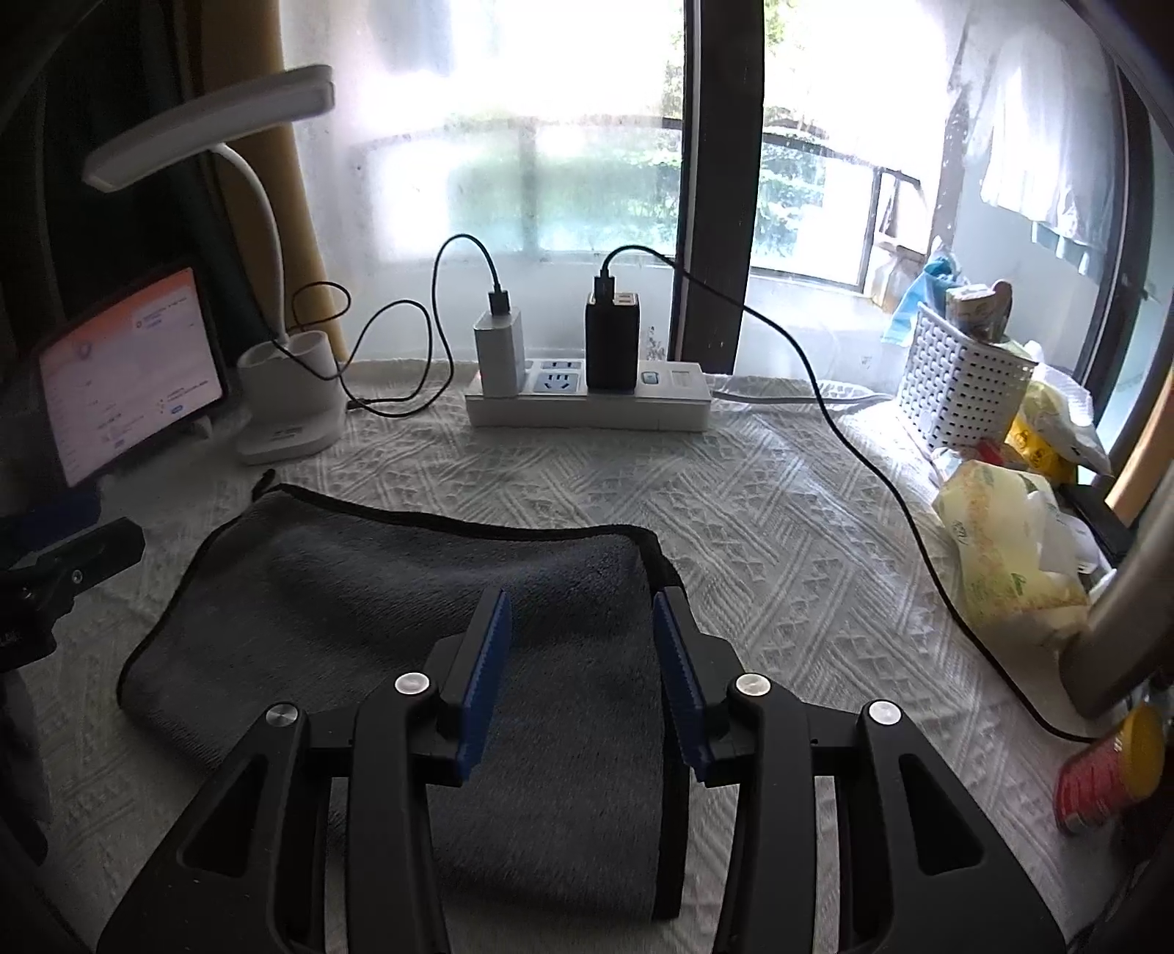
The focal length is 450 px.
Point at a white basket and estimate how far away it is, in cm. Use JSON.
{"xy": [963, 389], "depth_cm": 25.7}
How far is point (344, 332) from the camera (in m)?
0.459
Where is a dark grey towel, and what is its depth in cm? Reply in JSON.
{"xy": [307, 601], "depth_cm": 20.2}
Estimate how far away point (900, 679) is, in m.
0.171
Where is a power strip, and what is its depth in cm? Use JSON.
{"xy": [670, 398], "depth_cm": 32.8}
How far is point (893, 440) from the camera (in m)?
0.329
